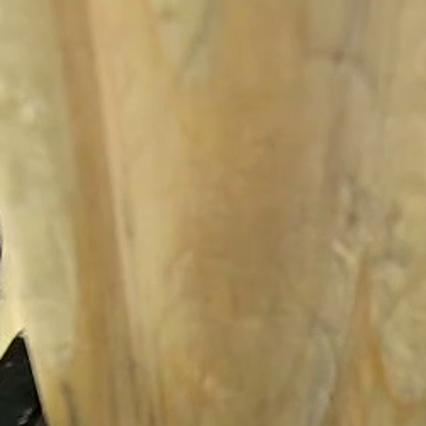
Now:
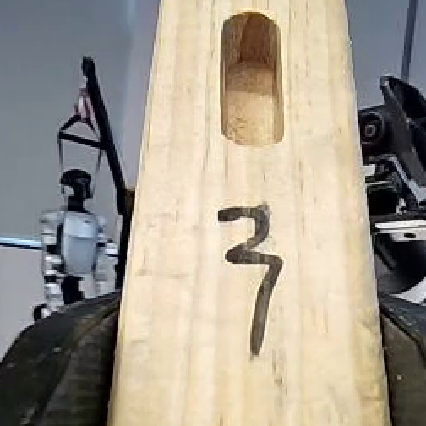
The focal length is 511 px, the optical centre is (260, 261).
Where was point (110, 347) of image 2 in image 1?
on the gripper
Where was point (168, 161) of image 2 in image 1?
moved
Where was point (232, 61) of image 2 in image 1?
moved
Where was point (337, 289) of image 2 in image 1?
moved
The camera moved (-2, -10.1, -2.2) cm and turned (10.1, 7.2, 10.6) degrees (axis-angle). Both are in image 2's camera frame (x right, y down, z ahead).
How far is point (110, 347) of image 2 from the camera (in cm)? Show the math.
Same point in image 1: it moves with the camera, so can't triangulate
Estimated depth ≈ 7.7 cm
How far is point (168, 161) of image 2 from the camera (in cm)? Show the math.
Same point in image 1: it moved, so can't triangulate
Estimated depth ≈ 8.8 cm
